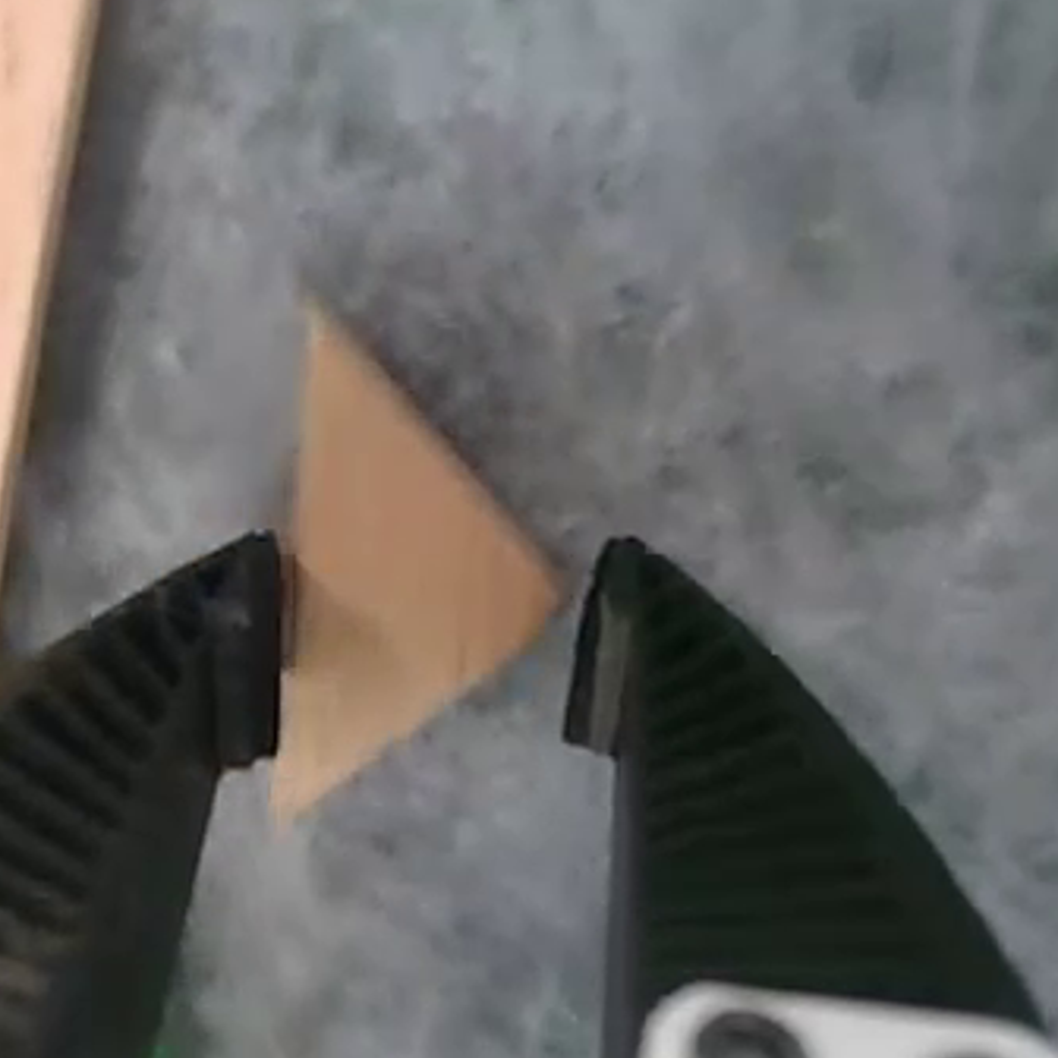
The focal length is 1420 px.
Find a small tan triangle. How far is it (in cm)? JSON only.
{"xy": [392, 602], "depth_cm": 12.2}
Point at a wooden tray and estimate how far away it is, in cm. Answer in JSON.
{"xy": [17, 228], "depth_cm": 10.6}
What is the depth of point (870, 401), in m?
0.12
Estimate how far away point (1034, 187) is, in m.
0.12
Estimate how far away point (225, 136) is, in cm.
11.4
